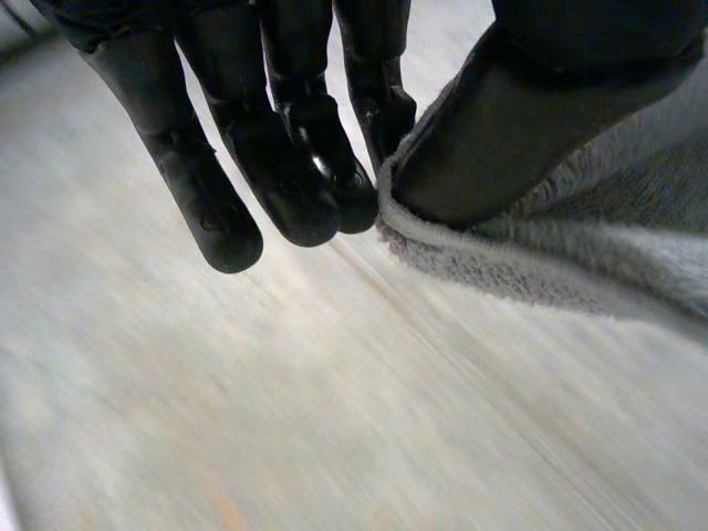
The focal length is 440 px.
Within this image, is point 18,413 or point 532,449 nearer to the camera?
point 532,449

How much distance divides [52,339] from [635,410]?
82.5 cm

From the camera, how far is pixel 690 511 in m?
0.48

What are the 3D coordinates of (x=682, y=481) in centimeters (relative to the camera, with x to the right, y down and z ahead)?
(37.2, 24.2, 49.1)

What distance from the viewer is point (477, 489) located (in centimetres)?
51.0

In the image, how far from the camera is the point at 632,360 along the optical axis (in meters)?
0.56

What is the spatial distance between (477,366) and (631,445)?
19.6cm

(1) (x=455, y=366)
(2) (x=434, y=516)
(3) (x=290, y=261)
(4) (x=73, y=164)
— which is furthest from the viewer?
(4) (x=73, y=164)

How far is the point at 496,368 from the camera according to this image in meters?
0.57

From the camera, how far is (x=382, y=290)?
64.2 centimetres

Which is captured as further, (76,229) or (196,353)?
(76,229)

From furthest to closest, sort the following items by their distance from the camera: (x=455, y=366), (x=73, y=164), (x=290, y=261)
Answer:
(x=73, y=164)
(x=290, y=261)
(x=455, y=366)

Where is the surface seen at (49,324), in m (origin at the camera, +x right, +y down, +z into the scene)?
(-0.479, 0.087, 0.675)

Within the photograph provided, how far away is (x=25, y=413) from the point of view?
615 mm

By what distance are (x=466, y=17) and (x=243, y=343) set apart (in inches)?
29.92

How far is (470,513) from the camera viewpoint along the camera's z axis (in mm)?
498

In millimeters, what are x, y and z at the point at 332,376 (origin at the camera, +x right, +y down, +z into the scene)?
(-31, 146, 591)

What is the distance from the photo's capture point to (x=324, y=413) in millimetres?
570

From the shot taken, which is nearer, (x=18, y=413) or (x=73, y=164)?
(x=18, y=413)

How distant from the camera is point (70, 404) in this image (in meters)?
0.61

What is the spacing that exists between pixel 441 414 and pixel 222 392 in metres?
0.30

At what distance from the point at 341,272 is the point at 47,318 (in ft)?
1.55

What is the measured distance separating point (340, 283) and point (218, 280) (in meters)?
0.19
